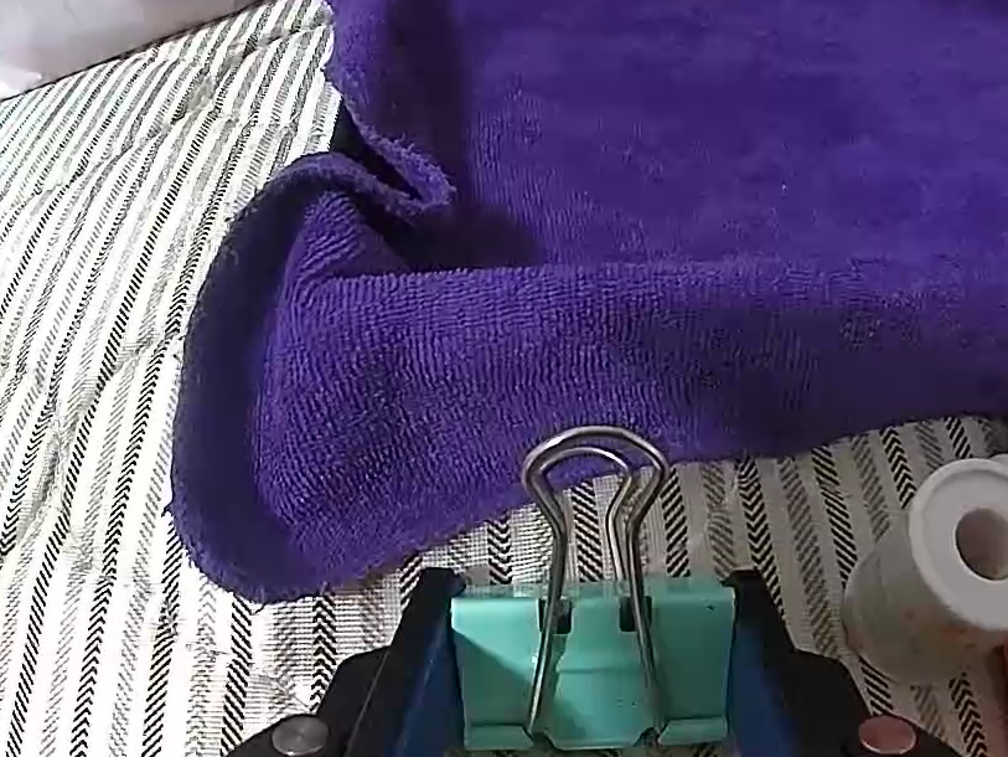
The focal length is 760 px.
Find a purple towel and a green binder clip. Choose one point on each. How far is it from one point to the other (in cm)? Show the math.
Purple towel: pixel (716, 176), depth ≈ 18.6 cm
Green binder clip: pixel (613, 664), depth ≈ 10.6 cm
Gap in the image plane ≈ 9.8 cm
Depth gap = 18.6 - 10.6 = 8.0 cm
Distance = sqrt(gap in the image plane^2 + depth gap^2) = sqrt(9.8^2 + 8.0^2) = 12.7 cm
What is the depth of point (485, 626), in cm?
10.5
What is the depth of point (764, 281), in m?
0.120
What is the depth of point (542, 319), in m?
0.117
